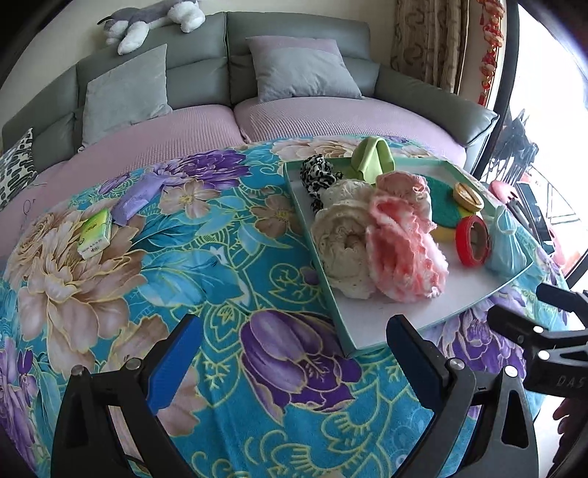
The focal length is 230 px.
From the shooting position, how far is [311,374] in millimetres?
144

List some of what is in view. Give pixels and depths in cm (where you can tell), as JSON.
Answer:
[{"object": "red tape roll", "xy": [472, 241]}, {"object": "teal-rimmed white tray", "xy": [323, 265], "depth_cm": 18.4}, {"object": "leopard-print scrunchie", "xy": [315, 176], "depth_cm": 22.0}, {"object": "green-and-yellow sponge", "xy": [443, 205], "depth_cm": 22.0}, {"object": "blue face mask", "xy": [506, 242]}, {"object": "cream knit cloth", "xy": [341, 242], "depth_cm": 18.3}]

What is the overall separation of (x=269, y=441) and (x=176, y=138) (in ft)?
1.84

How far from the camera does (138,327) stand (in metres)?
0.15

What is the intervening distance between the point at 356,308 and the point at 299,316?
4.7 centimetres

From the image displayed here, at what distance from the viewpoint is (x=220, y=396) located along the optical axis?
13.0cm

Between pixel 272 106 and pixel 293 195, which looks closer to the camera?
pixel 293 195

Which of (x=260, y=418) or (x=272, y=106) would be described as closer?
(x=260, y=418)

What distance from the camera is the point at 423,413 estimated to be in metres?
0.12

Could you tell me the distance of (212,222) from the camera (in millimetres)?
236

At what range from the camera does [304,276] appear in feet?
0.65

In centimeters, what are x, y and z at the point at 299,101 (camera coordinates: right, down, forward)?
(2.0, -48.1, 60.1)

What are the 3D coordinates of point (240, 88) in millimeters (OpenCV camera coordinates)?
(-221, -687, 742)

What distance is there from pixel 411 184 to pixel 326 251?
9.1cm

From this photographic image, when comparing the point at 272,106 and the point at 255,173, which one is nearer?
the point at 255,173

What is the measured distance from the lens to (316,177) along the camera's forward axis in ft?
0.72

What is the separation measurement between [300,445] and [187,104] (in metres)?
1.01

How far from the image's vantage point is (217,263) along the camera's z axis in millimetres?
201
